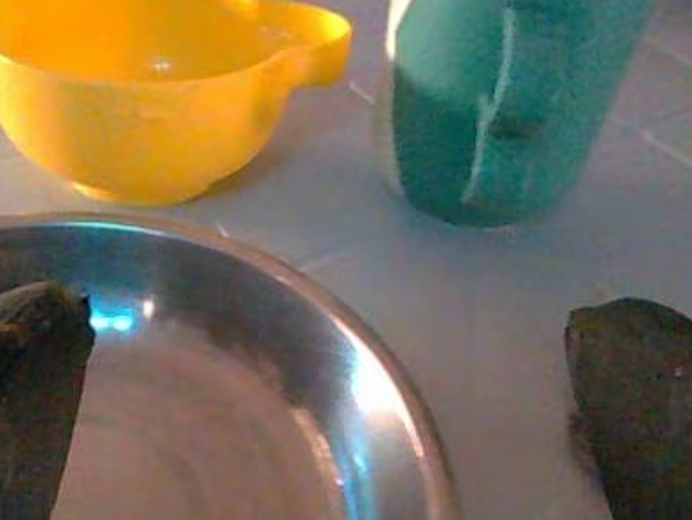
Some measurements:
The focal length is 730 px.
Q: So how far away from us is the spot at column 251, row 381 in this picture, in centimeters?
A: Roughly 17.6 centimeters from the viewpoint.
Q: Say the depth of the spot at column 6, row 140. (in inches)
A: The depth is 10.2 inches.
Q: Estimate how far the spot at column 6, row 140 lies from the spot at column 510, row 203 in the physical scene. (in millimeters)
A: Roughly 181 millimeters in a straight line.
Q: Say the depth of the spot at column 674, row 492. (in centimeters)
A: I'd estimate 7.9 centimeters.
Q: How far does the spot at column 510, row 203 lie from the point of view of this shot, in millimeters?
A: 238 millimeters from the camera.
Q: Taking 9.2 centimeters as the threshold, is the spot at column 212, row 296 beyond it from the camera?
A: yep
